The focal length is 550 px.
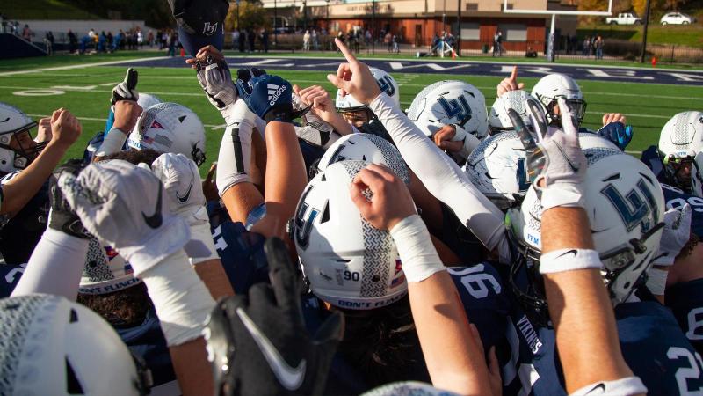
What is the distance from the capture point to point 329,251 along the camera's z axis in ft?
6.80

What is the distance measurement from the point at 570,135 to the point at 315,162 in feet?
6.57

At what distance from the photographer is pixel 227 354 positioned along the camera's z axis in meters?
1.22

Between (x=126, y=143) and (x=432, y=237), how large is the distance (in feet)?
8.40

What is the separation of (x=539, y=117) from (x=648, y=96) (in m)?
14.6

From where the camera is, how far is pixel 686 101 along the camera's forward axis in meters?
13.8

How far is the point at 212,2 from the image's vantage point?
364 centimetres

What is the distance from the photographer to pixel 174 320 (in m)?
1.57

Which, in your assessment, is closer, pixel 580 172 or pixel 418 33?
pixel 580 172

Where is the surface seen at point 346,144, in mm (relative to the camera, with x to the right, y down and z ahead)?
(-27, -300, 3080)

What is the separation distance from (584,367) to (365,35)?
147 feet

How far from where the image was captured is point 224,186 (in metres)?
3.01

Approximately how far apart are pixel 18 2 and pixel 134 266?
54.8 metres

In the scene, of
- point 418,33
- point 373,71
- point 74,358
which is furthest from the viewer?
point 418,33

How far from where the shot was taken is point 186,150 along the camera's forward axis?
13.2 feet

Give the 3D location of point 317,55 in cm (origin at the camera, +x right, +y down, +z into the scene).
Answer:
(-185, -781, 2981)

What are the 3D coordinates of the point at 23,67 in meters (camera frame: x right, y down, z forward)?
(-13.29, -5.29, 22.08)

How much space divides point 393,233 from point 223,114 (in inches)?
96.2

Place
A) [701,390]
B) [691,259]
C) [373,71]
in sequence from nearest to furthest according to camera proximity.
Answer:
[701,390] < [691,259] < [373,71]

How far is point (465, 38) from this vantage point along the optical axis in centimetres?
4641

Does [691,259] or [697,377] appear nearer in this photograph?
[697,377]

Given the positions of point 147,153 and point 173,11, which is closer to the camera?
point 147,153

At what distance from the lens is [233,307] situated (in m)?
1.27
